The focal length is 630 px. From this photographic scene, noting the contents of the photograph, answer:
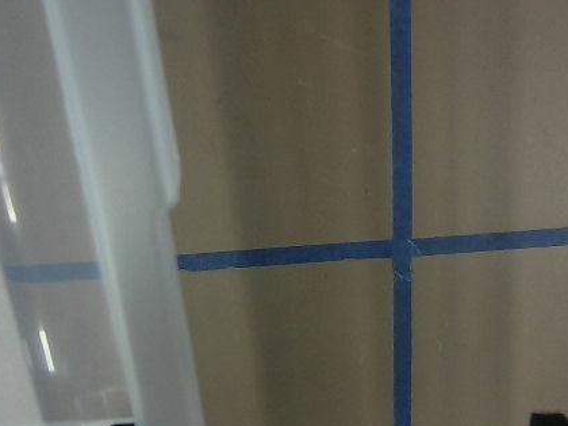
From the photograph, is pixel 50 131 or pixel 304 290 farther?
pixel 304 290

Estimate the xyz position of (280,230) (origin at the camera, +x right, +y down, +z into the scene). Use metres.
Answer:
(-0.002, 0.009, 0.321)

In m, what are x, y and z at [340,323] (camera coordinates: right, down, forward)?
(0.030, 0.060, 0.339)

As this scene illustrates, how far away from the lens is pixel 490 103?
30.2 cm

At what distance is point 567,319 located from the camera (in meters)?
0.34

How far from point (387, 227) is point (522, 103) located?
0.292 ft

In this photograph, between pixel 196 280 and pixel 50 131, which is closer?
pixel 50 131

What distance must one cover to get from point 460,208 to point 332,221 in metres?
0.07

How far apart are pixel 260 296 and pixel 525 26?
18.6cm

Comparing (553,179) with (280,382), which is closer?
(553,179)

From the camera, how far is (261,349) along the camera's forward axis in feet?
1.13

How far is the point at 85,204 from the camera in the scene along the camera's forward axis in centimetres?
31.3

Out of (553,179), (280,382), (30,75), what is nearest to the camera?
(30,75)

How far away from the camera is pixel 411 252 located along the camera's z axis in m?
0.33

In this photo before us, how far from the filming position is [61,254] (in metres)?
0.32

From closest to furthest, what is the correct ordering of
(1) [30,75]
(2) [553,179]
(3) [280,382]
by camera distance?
1. (1) [30,75]
2. (2) [553,179]
3. (3) [280,382]

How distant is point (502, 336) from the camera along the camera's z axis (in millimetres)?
344

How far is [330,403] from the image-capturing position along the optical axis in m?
0.36

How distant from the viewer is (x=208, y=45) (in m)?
0.29

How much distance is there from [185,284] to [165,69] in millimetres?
110

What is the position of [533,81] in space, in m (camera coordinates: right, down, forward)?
(0.119, -0.063, 0.299)

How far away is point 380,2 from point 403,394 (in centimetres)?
21.1

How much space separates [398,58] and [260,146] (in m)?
0.08
